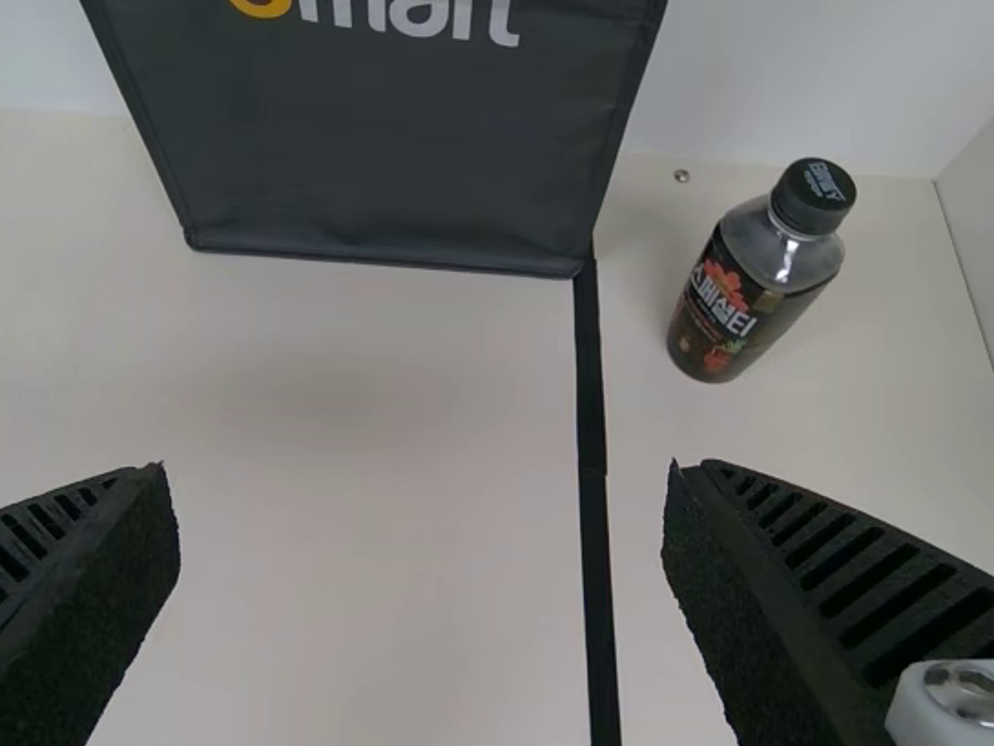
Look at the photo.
<question>Viewing this photo the right way up, on which side of the bottle at pixel (x=772, y=254) does the black strip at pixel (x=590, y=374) appear: right or left?</question>
<answer>left</answer>
<question>To put a marker next to the black strip on the side nearest the bottle at pixel (x=772, y=254), should it go on the left or right of the black strip in the photo?</question>
<answer>right</answer>
